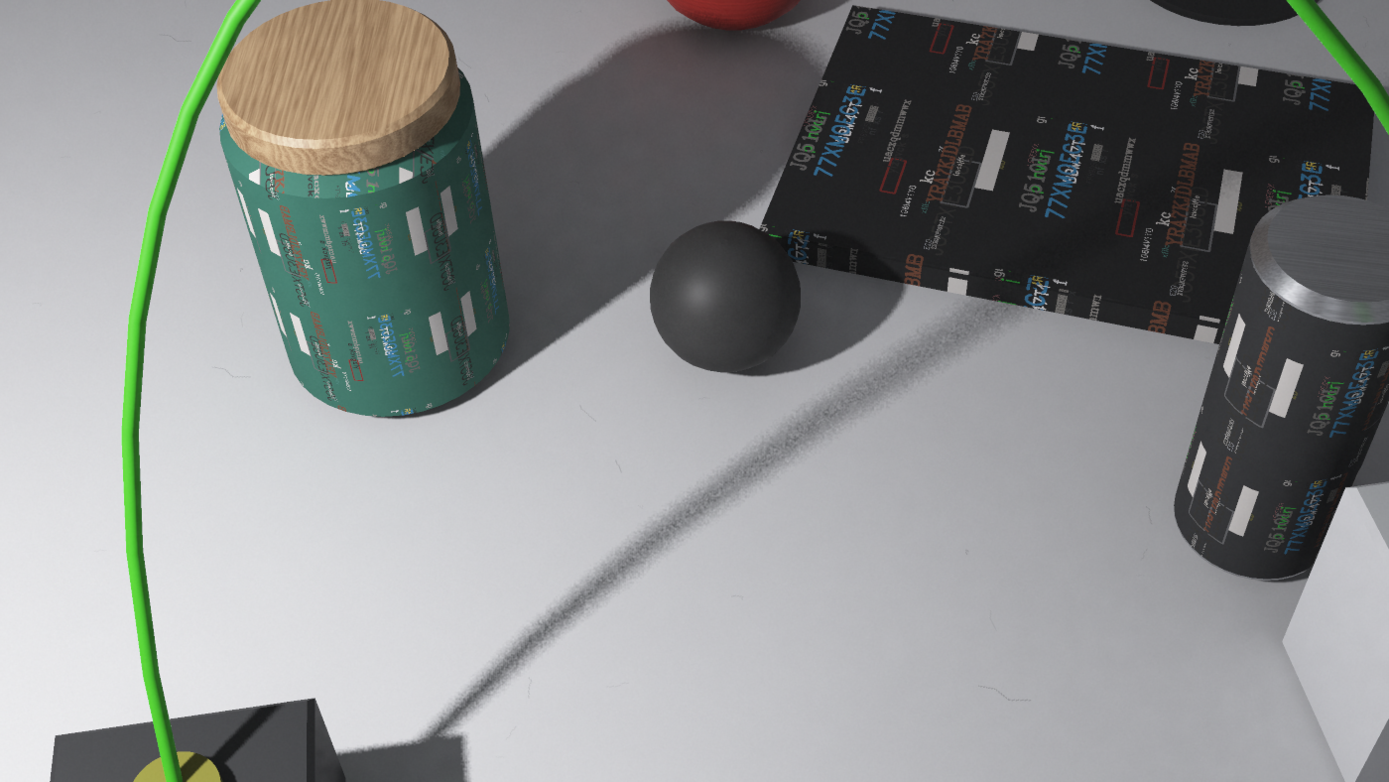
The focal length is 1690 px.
What is the depth value of the book near [1056, 169]? Measure in cm.
70.0
From the viewpoint of this shot, is the ball near [725, 296] under 30 cm away? Answer yes or no.
No.
Judge whether the can near [1291, 389] lies more than 34 cm away from the camera. Answer yes or no.
Yes.
Tell me the distance from the viewpoint to the jar near [366, 203]. Measure in cm.
55.3
